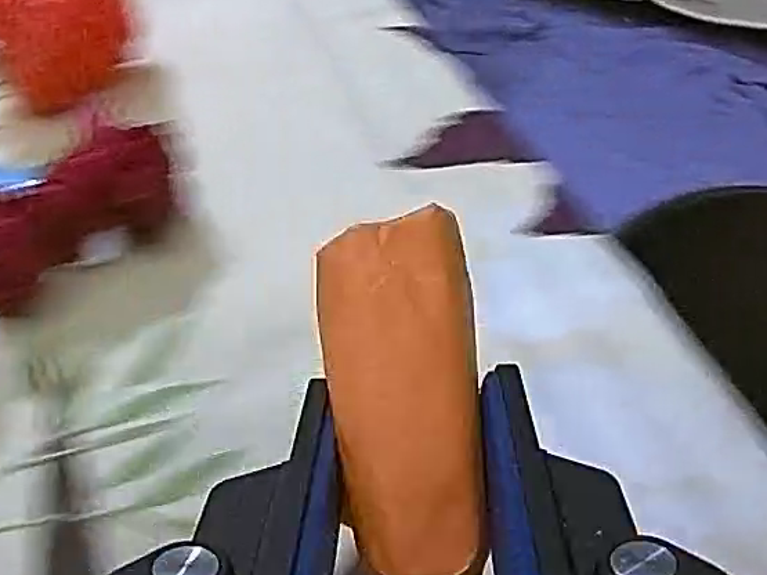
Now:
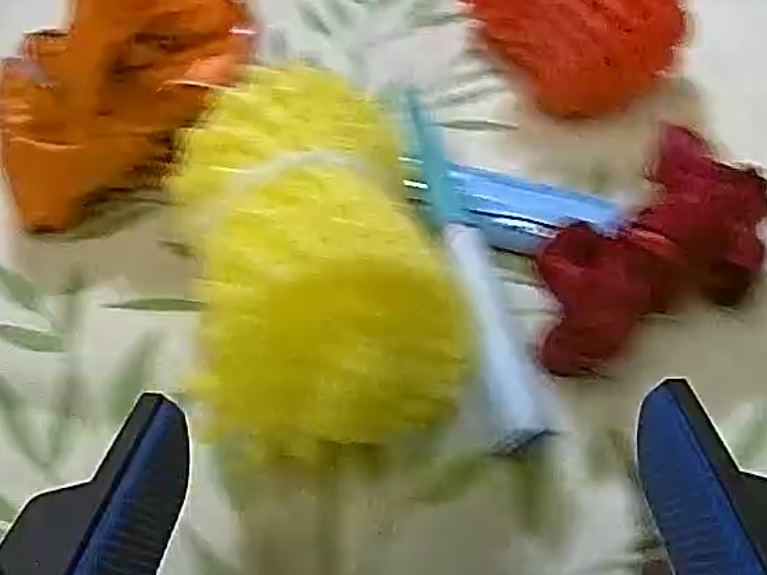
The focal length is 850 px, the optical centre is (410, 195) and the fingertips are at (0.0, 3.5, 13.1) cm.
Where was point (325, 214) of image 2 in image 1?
out of view
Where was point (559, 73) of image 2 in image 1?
[28, 77]
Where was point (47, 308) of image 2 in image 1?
out of view
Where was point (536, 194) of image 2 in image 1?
out of view
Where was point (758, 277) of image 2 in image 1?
[169, 217]
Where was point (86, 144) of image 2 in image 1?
out of view
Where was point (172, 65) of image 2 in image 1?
out of view
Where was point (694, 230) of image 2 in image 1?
[94, 182]
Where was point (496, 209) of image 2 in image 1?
out of view
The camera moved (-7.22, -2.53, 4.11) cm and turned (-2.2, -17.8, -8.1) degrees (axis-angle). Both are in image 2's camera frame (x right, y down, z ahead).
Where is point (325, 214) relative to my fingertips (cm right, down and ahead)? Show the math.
Same point in image 1: out of view, so can't triangulate
Depth by eye ≈ 14.1 cm
Right of the camera = (x − centre x) × depth ÷ focal length = (325 − 410) × 14.1 ÷ 850 = -1.4 cm
Down from the camera = (y − centre y) × depth ÷ focal length = (214 − 195) × 14.1 ÷ 850 = 0.3 cm
Offset = (right, down, depth) − fingertips = (-1.4, 0.3, 14.1) − (0.0, 3.5, 13.1) = (-1.4, -3.2, 1.0) cm
Between the fingers? no
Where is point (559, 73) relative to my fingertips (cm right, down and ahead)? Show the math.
Same point in image 1: (28, 77)
Lens distortion: too large to triangulate
Depth by eye ≈ 22.0 cm
Right of the camera = (x − centre x) × depth ÷ focal length = (559 − 410) × 22.0 ÷ 850 = 3.9 cm
Down from the camera = (y − centre y) × depth ÷ focal length = (73 − 195) × 22.0 ÷ 850 = -3.2 cm
Offset = (right, down, depth) − fingertips = (3.9, -3.2, 22.0) − (0.0, 3.5, 13.1) = (3.9, -6.7, 8.9) cm
Between the fingers? no
